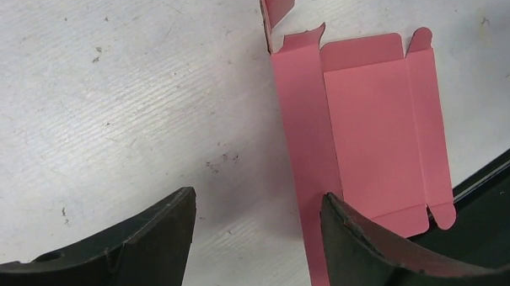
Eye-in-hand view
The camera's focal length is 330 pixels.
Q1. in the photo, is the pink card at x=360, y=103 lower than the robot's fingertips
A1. no

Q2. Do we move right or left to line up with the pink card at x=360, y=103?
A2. right

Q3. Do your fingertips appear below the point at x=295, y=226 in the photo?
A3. no

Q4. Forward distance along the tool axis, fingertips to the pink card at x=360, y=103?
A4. 10.8 cm

